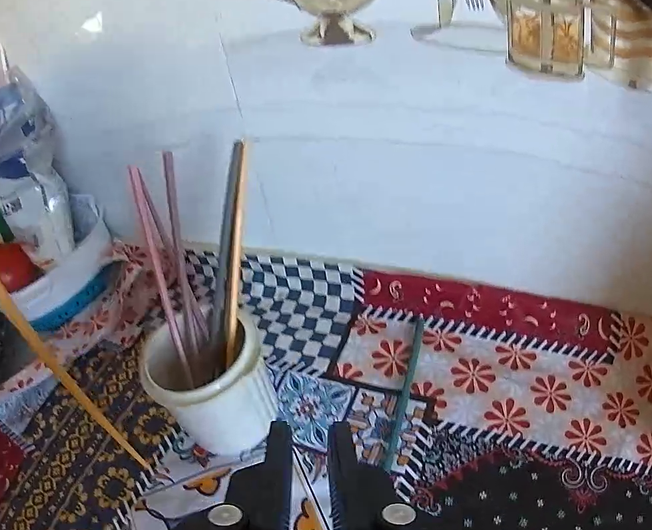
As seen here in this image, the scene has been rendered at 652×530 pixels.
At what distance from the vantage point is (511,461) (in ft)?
0.860

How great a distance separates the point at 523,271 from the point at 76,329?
1.584ft

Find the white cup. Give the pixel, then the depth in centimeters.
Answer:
(215, 387), 24.7 centimeters

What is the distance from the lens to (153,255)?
29.0 centimetres

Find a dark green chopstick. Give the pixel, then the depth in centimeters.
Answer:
(404, 393), 32.4 centimeters

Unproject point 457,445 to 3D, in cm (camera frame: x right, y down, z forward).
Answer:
(10.3, 13.5, 28.2)

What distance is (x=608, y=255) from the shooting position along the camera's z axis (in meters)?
0.281

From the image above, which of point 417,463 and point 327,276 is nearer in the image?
point 417,463

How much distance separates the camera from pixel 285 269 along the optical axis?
42.3cm

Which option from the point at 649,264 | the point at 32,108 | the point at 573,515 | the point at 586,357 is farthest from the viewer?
the point at 32,108

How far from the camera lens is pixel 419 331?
367 millimetres

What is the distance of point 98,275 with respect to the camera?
45.8 cm

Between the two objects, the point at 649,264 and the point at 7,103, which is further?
the point at 7,103

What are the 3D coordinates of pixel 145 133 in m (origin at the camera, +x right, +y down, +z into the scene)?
(-0.186, -0.145, 0.391)

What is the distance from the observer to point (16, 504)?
0.869 ft

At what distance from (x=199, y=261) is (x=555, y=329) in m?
0.389

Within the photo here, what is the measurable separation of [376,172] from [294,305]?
0.547 feet

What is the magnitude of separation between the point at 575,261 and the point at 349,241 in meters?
0.205

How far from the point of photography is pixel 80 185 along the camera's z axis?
1.599 feet
